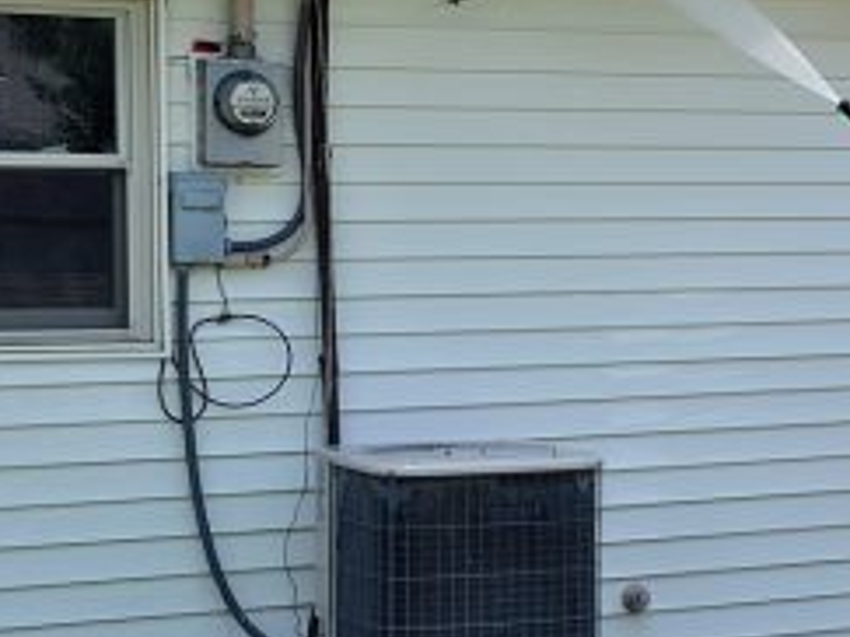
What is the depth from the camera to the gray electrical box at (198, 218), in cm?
759.8
